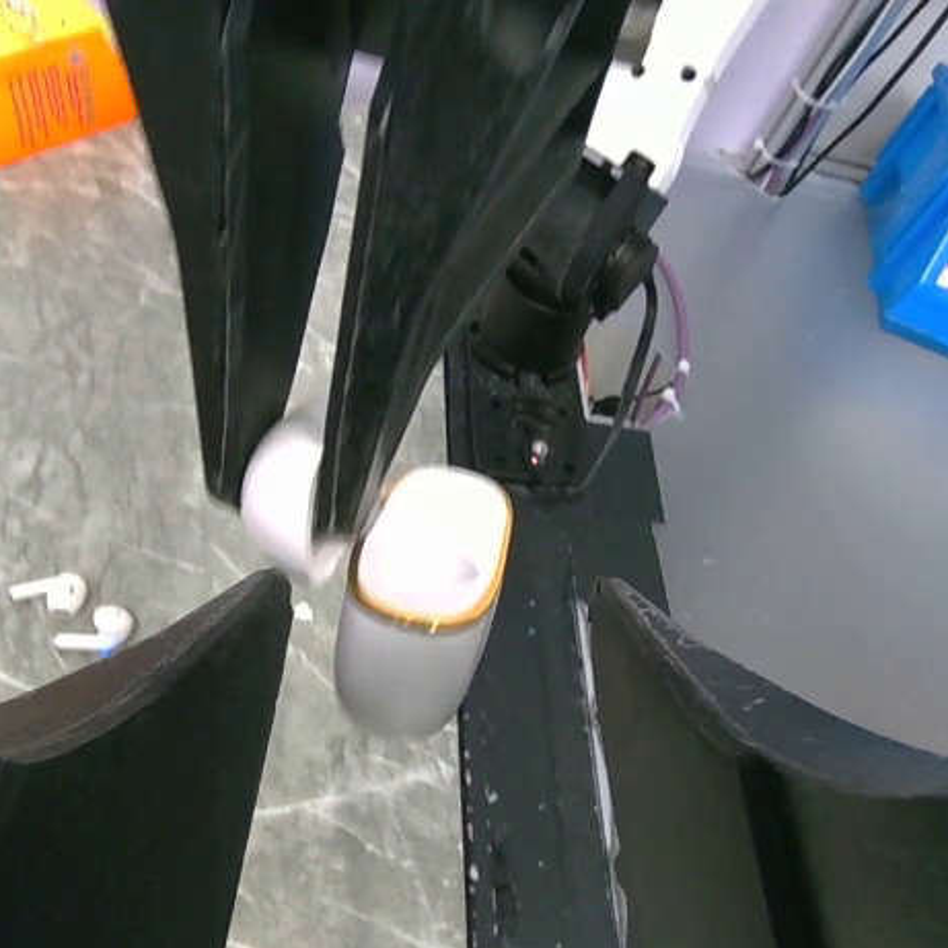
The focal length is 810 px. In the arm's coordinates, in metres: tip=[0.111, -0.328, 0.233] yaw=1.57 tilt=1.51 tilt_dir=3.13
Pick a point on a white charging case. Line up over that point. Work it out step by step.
White charging case: pixel (418, 597)
Going straight down, the gripper lands at: (438, 594)
Gap right in the image ≈ -0.008 m
Gap up in the image ≈ -0.017 m
Image right, in the arm's axes = (cos(yaw), sin(yaw)) = (cos(1.57), sin(1.57)) = (0.001, 1.000)
Image up, in the arm's axes = (-sin(yaw), cos(yaw)) = (-1.000, 0.001)
Move = gap right · image right + gap up · image up = -0.008 · (0.001, 1.000) + (-0.017) · (-1.000, 0.001) = (0.017, -0.008) m
Target = tip + move = (0.111, -0.328) + (0.017, -0.008) = (0.128, -0.336) m
Length of the move = √(0.017² + (-0.008)²) = 0.019 m
Lined up to begin with (within 0.02 m)? 0.019 < 0.02, so yes
